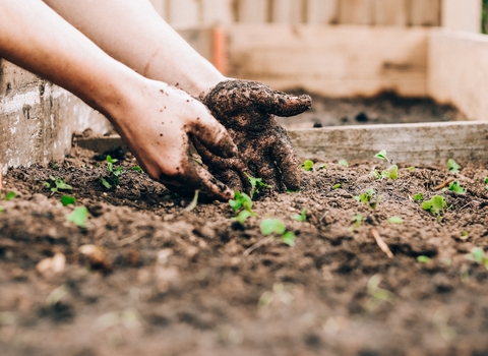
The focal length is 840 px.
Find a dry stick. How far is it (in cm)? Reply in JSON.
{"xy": [381, 243], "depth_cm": 84.8}
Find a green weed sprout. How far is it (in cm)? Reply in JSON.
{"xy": [278, 230], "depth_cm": 84.3}
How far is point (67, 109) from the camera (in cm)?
124.8
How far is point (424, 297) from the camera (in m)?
0.76
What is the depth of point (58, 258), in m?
0.77
